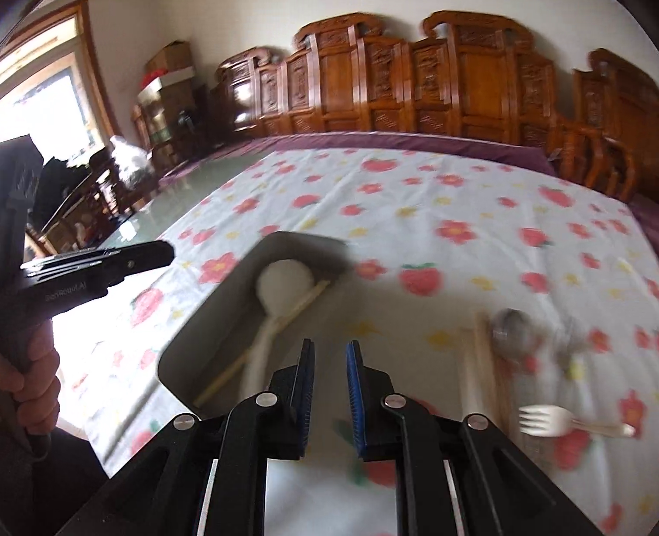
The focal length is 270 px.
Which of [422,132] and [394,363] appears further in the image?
[422,132]

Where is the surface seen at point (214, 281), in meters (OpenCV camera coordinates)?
(-0.160, 0.018, 0.351)

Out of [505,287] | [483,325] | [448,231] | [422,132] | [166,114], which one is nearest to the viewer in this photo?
[483,325]

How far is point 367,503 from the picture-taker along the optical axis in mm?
134

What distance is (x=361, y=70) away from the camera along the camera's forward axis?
1.055 m

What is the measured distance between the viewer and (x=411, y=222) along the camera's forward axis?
368mm

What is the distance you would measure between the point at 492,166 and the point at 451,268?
14.66 inches

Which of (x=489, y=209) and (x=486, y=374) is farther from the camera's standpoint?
(x=489, y=209)

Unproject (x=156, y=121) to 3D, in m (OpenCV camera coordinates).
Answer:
(-1.258, -1.088, 1.448)

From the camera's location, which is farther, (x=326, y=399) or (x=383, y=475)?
(x=326, y=399)

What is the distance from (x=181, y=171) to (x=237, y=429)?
5.522 ft

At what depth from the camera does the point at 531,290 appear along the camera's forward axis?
0.240 metres

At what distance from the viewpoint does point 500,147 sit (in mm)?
848

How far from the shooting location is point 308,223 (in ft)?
1.352

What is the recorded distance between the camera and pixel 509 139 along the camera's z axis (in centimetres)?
87.5

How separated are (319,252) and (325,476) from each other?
0.724 ft

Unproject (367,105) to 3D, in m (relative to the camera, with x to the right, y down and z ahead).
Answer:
(0.184, -0.802, 1.140)

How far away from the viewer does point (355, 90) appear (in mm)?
1129

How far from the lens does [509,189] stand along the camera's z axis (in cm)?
40.4

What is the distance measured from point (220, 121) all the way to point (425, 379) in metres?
2.043

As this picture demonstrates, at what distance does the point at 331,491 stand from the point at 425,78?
1.364 metres

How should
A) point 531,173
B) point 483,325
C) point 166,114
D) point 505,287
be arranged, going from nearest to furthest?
point 483,325 → point 505,287 → point 531,173 → point 166,114

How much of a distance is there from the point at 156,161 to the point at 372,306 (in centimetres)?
177.5
